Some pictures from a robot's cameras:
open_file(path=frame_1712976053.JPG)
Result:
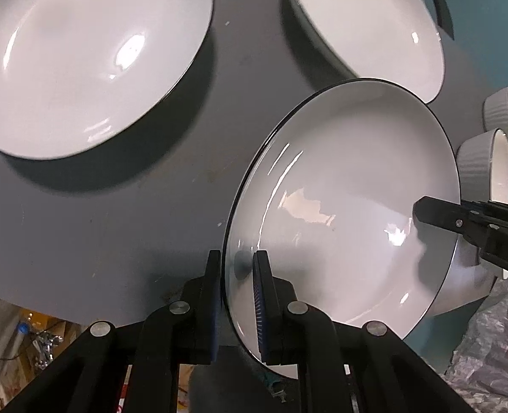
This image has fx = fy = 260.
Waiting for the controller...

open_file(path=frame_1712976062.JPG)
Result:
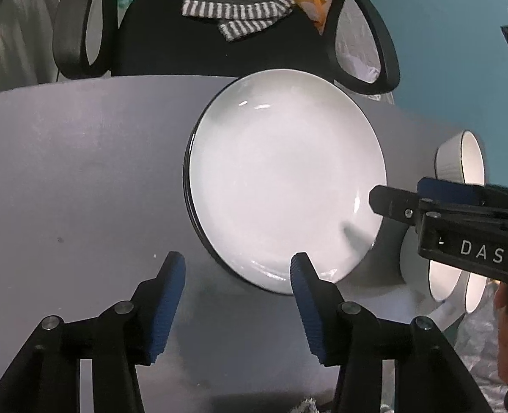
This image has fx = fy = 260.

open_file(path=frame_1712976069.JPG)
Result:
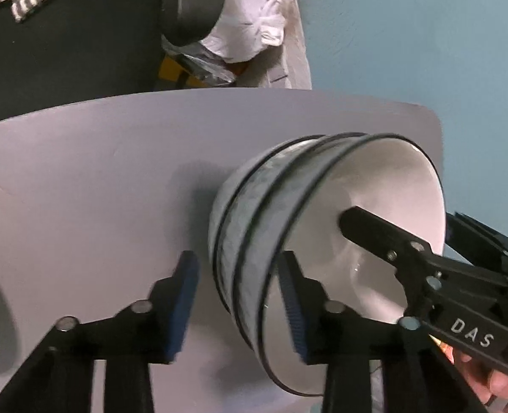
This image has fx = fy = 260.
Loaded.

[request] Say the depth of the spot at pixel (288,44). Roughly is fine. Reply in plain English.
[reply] The distance from the camera to the spot at pixel (288,44) is 0.51 m.
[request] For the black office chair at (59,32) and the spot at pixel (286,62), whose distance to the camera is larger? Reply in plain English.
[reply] When the black office chair at (59,32) and the spot at pixel (286,62) are compared by camera distance, the farther is the spot at pixel (286,62).
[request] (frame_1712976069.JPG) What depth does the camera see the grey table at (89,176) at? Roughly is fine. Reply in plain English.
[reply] The distance between the lens and the grey table at (89,176) is 0.12 m.
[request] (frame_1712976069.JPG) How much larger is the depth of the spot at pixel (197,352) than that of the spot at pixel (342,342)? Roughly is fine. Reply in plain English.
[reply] The depth gap between the spot at pixel (342,342) and the farther spot at pixel (197,352) is 0.11 m.
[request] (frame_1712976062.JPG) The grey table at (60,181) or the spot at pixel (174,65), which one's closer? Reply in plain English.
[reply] Out of the spot at pixel (174,65) and the grey table at (60,181), closest to the camera is the grey table at (60,181).
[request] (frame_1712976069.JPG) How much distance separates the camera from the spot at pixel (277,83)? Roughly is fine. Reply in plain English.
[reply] The spot at pixel (277,83) has a depth from the camera of 0.59 m.
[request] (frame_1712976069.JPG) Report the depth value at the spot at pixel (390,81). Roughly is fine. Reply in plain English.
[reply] The estimated depth of the spot at pixel (390,81) from the camera is 0.32 m.
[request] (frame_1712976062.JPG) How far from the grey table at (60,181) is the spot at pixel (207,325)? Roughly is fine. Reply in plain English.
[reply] The 3D distance between the spot at pixel (207,325) and the grey table at (60,181) comes to 0.18 m.
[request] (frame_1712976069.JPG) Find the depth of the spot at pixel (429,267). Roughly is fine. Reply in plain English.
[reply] The spot at pixel (429,267) appears at a camera distance of 0.09 m.
